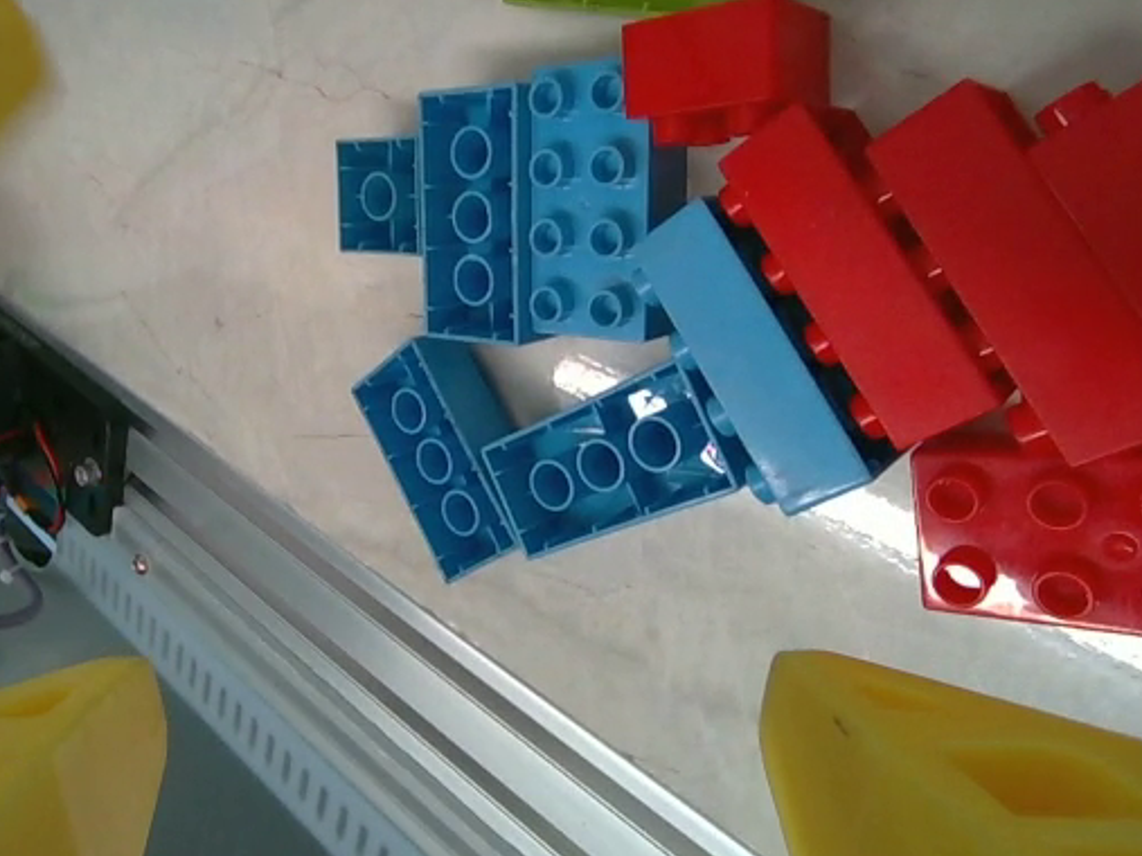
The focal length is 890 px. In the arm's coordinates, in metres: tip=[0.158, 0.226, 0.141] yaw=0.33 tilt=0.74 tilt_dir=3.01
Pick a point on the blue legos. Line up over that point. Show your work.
Blue legos: pixel (557, 206)
Going straight down, the gripper lands at: (796, 479)
Error right in the picture ≈ -0.062 m
Error up in the picture ≈ 0.054 m
Picture right, in the arm's axes = (cos(yaw), sin(yaw)) = (cos(0.33), sin(0.33)) = (0.946, 0.324)
Picture up, in the arm's axes = (-sin(yaw), cos(yaw)) = (-0.324, 0.946)
Move = error right × picture right + error up × picture up = -0.062 × (0.946, 0.324) + 0.054 × (-0.324, 0.946) = (-0.076, 0.031) m
Goal = tip + move = (0.158, 0.226) + (-0.076, 0.031) = (0.082, 0.257) m
Distance to move = √((-0.076)² + 0.031²) = 0.082 m
Lined up before the move (within 0.02 m)? 0.082 ≥ 0.02, so no
